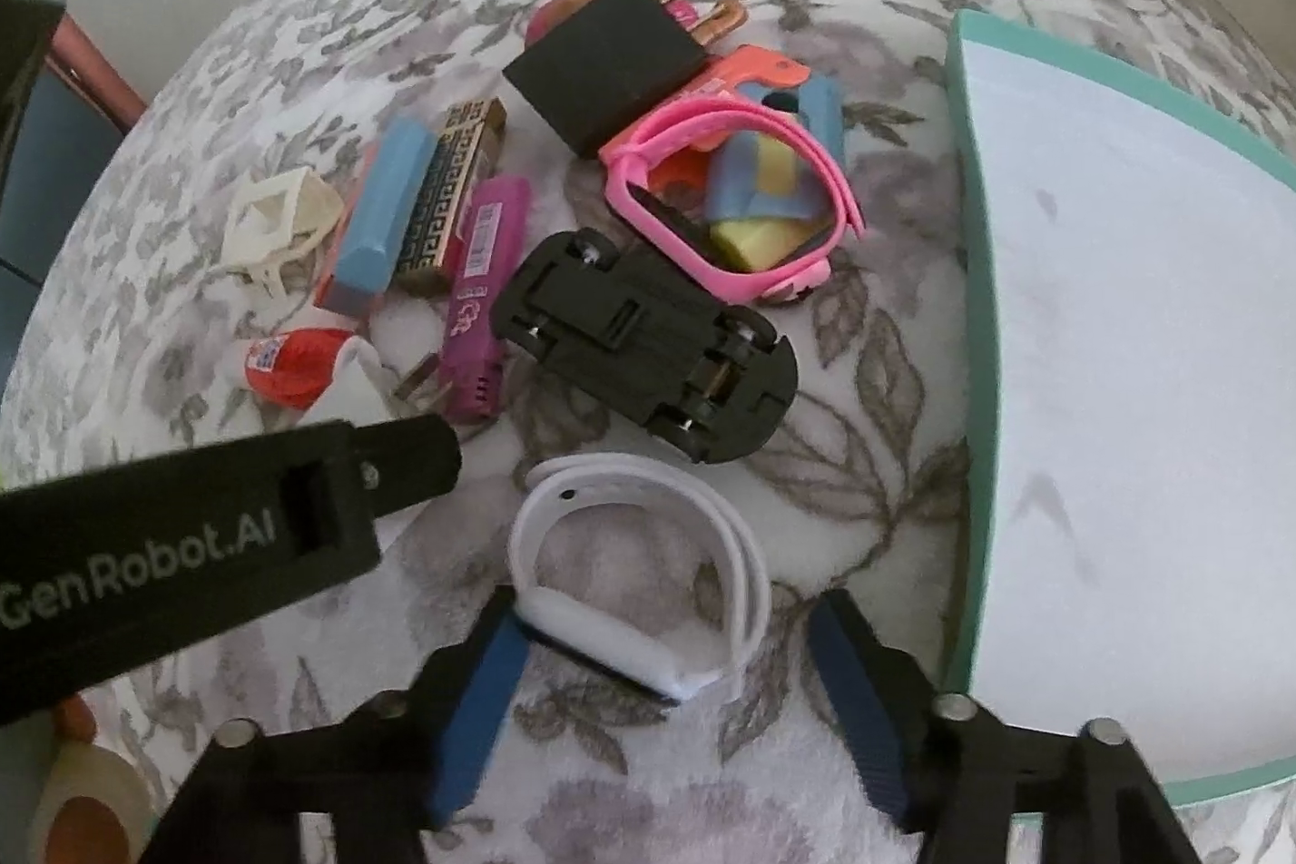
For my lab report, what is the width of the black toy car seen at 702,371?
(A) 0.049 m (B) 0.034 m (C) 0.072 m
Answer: (B) 0.034 m
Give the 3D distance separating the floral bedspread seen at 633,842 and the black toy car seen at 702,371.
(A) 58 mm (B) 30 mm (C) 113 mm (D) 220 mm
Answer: (C) 113 mm
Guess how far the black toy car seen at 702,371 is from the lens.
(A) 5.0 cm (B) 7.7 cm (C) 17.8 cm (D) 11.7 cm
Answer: (D) 11.7 cm
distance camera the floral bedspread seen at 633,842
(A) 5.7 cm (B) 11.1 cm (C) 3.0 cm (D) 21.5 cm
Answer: (B) 11.1 cm
